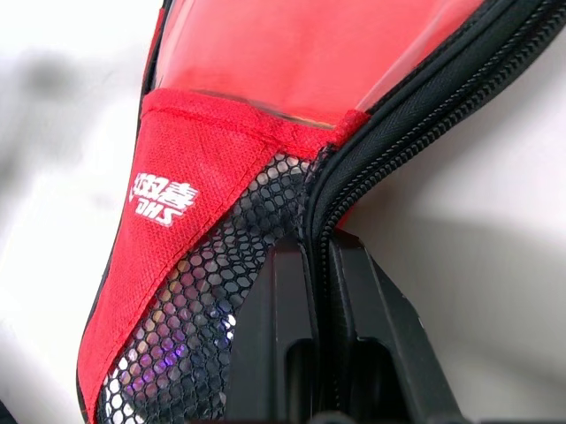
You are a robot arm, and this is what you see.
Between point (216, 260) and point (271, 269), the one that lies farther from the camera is point (216, 260).
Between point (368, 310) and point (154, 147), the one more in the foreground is point (368, 310).
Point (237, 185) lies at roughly 0.103 m from the camera.
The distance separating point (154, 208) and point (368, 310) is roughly 0.076 m.
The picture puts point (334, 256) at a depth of 0.077 m.
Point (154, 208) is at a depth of 0.112 m.
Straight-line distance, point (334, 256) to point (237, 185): 0.040 m.
